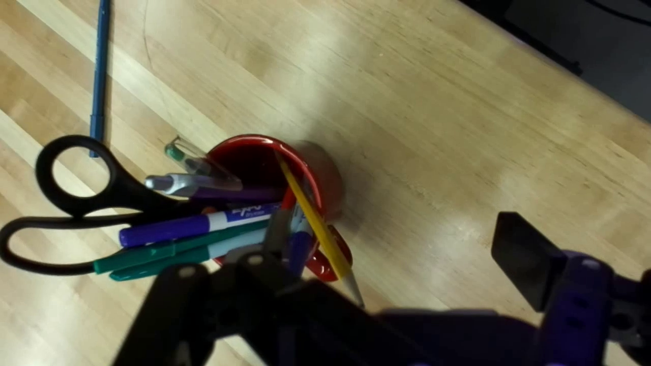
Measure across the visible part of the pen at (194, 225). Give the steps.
Actual span ≈ 8.9 cm
Endpoints: (119, 239), (275, 210)
Apparent span = √((275 − 119)² + (239 − 210)²) = 159 px
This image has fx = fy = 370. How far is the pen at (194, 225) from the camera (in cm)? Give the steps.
Distance = focal length × actual span / apparent span = 370 × 8.9 / 159 = 20.7 cm
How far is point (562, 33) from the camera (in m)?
0.757
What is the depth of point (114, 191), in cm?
20.0
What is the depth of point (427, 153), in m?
0.272
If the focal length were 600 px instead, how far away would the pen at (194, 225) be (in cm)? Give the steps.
Distance = focal length × actual span / apparent span = 600 × 8.9 / 159 = 33.6 cm
